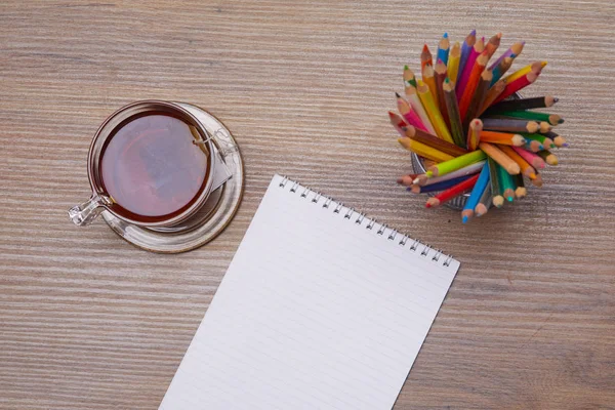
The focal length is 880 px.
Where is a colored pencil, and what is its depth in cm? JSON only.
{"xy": [523, 104], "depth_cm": 55.5}
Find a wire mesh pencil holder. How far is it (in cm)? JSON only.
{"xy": [422, 169], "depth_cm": 61.0}
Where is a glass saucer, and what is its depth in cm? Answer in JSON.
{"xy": [209, 210], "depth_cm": 64.1}
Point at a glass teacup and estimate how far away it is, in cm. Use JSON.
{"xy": [149, 166], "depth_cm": 62.7}
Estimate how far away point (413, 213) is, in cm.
64.0
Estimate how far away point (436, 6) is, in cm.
64.7
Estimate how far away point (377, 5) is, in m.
0.651
